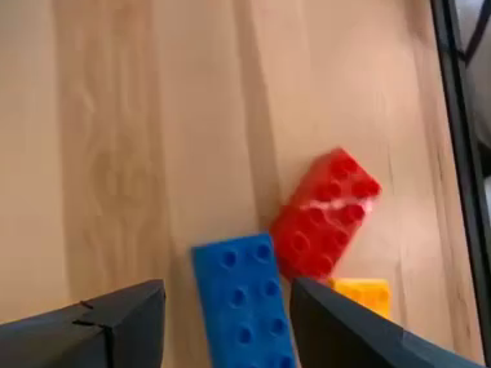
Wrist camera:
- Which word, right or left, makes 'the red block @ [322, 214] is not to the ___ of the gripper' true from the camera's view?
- Left
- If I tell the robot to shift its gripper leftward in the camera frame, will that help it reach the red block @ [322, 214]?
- No
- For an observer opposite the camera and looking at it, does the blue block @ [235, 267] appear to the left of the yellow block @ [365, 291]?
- No
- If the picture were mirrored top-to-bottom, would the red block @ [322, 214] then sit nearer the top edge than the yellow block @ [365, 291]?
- No
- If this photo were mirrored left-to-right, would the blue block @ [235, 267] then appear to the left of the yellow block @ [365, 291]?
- No
